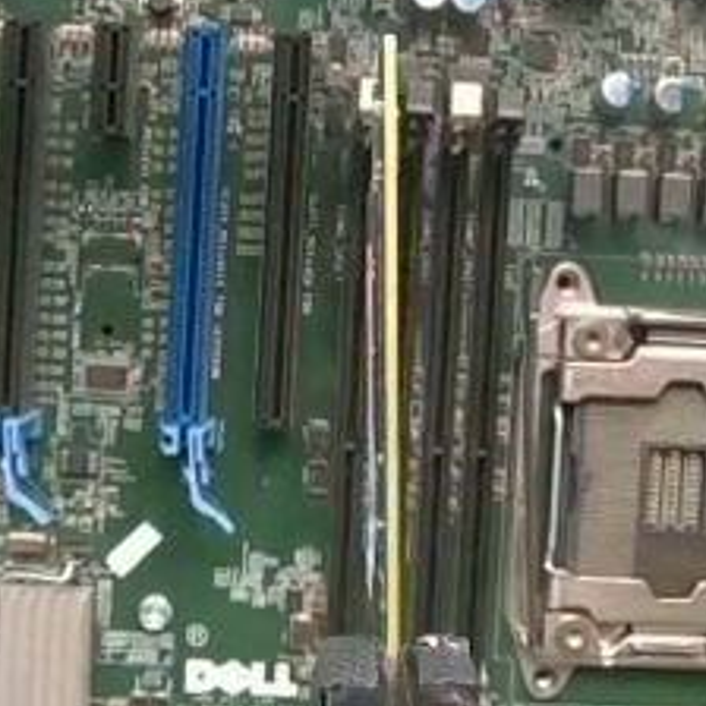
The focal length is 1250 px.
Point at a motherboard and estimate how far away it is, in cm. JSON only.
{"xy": [316, 159], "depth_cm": 29.1}
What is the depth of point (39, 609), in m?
0.28
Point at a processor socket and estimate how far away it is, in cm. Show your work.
Position in the image: (676, 430)
Edges: (665, 665), (679, 312)
Size in the image = √((679 - 665)² + (665 - 312)²) = 353 px
Actual size ≈ 8.3 cm
Distance = focal length × actual size / size in the image = 1250 × 8.3 / 353 = 29.4 cm
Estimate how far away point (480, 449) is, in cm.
29.1
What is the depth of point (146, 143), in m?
0.29
